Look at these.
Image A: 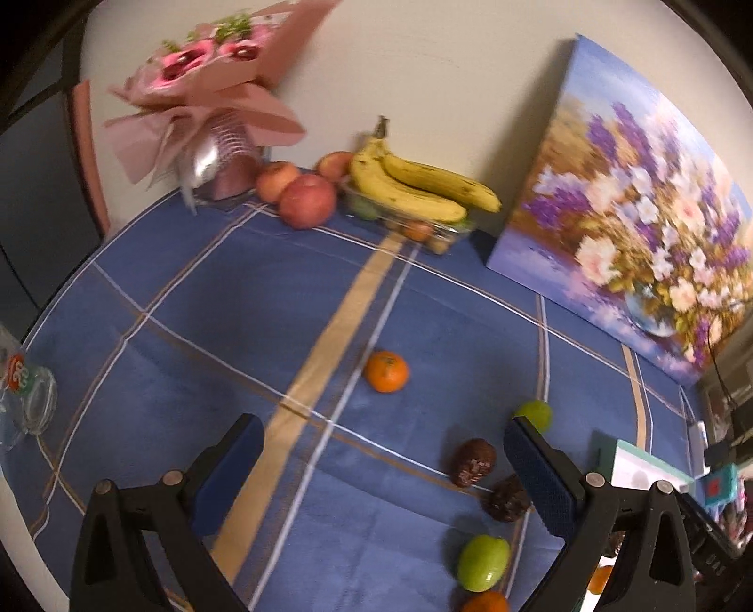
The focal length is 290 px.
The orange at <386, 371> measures 0.038 m across.
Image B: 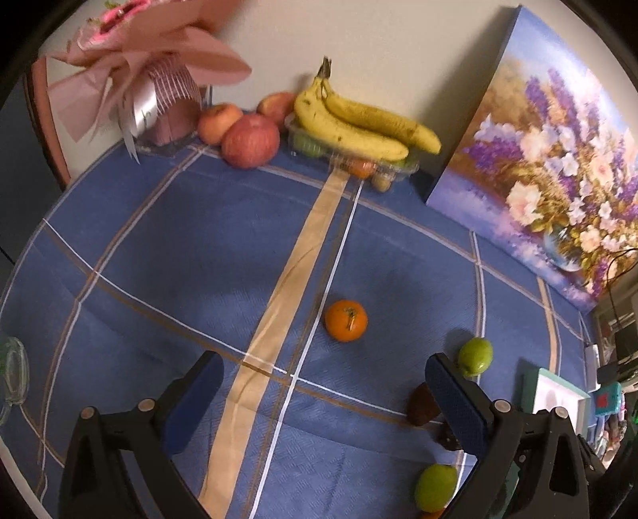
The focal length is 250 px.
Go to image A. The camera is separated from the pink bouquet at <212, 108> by 0.183 m.
